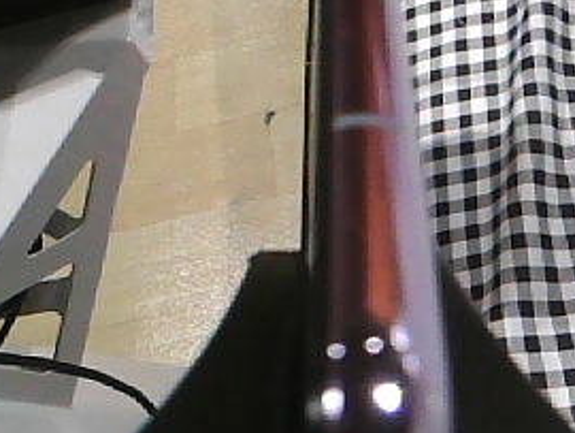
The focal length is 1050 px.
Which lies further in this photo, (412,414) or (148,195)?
(148,195)

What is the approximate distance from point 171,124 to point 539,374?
0.89 metres

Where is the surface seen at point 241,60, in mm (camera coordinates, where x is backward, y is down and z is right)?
(-1456, -215, -63)

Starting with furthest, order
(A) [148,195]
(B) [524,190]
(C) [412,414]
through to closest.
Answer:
(A) [148,195]
(B) [524,190]
(C) [412,414]

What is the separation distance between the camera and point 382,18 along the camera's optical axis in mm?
101

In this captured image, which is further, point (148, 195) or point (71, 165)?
point (148, 195)

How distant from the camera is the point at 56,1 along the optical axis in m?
0.49

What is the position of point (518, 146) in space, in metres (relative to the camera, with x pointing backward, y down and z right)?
(-0.686, -0.045, 0.152)

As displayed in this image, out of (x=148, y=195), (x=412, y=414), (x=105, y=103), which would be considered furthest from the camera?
(x=148, y=195)

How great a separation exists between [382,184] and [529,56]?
0.65m

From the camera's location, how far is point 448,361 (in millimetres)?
90

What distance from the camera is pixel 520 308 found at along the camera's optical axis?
2.142 feet

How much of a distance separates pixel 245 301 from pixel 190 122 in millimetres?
1346

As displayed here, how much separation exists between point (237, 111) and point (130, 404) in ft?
2.84

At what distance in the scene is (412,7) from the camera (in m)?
0.74

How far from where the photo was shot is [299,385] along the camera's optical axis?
0.09 meters

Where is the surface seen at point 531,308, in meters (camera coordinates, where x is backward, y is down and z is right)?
(-0.652, 0.056, 0.150)

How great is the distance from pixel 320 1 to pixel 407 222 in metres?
0.03

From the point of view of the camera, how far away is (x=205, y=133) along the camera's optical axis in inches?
55.92

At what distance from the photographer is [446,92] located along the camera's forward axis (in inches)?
29.34

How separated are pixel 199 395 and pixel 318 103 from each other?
27 mm

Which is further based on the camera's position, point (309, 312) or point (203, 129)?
point (203, 129)

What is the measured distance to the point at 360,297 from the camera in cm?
8.7
